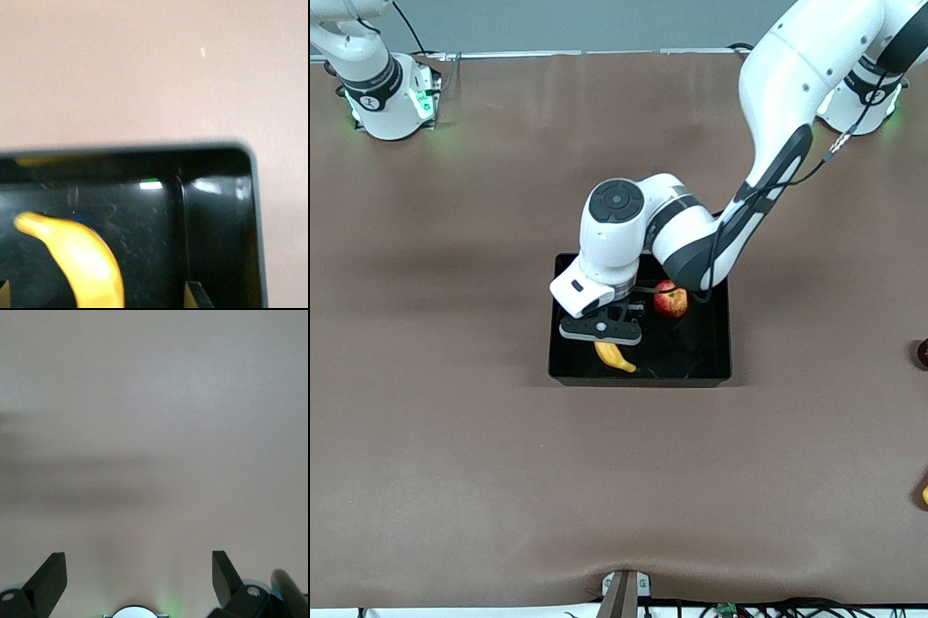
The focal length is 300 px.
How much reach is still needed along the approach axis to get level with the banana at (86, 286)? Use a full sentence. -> The fingertips would draw level with the banana at (86, 286) after a forward move of 2.7 cm.
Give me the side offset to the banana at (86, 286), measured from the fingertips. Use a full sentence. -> The arm's lateral step to align the jaws with the banana at (86, 286) is 0.8 cm to the left.
